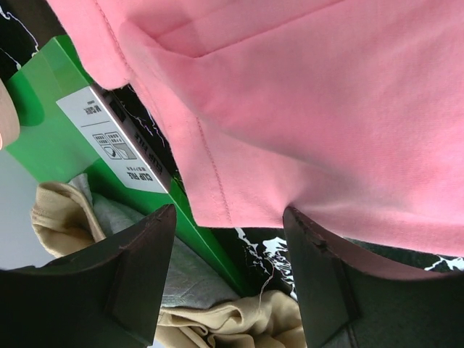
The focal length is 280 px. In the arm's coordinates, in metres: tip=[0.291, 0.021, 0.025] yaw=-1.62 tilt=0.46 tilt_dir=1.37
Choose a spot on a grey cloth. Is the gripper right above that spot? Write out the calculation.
Grey cloth: at (193, 286)
Going straight down, the gripper lands at: (232, 208)
Gap right in the image ≈ -0.016 m
Gap up in the image ≈ -0.065 m
Image right, in the arm's axes = (cos(yaw), sin(yaw)) = (cos(-1.62), sin(-1.62)) = (-0.049, -0.999)
Image up, in the arm's axes = (-sin(yaw), cos(yaw)) = (0.999, -0.049)
Move = gap right × image right + gap up × image up = -0.016 × (-0.049, -0.999) + (-0.065) × (0.999, -0.049) = (-0.064, 0.019) m
New position = tip + move = (0.291, 0.021) + (-0.064, 0.019) = (0.227, 0.040) m
Distance to move = √((-0.064)² + 0.019²) = 0.067 m
Lined up (within 0.02 m)? 0.067 ≥ 0.02, so no
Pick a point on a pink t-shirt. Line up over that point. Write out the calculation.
Pink t-shirt: at (320, 106)
Going straight down, the gripper lands at: (232, 208)
Gap right in the image ≈ 0.031 m
Gap up in the image ≈ 0.068 m
Image right, in the arm's axes = (cos(yaw), sin(yaw)) = (cos(-1.62), sin(-1.62)) = (-0.049, -0.999)
Image up, in the arm's axes = (-sin(yaw), cos(yaw)) = (0.999, -0.049)
Move = gap right × image right + gap up × image up = 0.031 × (-0.049, -0.999) + 0.068 × (0.999, -0.049) = (0.066, -0.034) m
New position = tip + move = (0.291, 0.021) + (0.066, -0.034) = (0.357, -0.013) m
Distance to move = √(0.066² + (-0.034)²) = 0.074 m
Lined up to begin with (within 0.02 m)? 0.074 ≥ 0.02, so no
